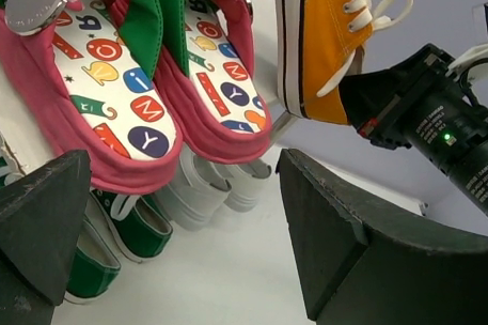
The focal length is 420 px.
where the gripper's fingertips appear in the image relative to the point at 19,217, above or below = above
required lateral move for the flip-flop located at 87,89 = left
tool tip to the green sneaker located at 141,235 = 0.39 m
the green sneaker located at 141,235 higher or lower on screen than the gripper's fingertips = lower
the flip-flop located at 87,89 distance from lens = 0.26 m
